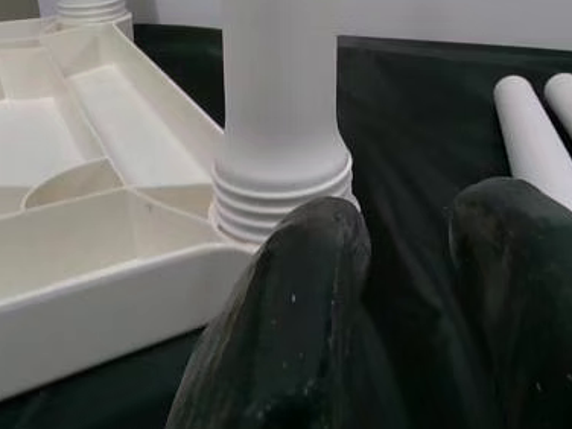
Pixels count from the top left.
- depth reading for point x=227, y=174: 20.9 centimetres
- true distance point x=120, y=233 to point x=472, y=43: 37.2 centimetres
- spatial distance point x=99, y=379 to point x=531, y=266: 16.6 centimetres
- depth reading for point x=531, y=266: 6.8 centimetres
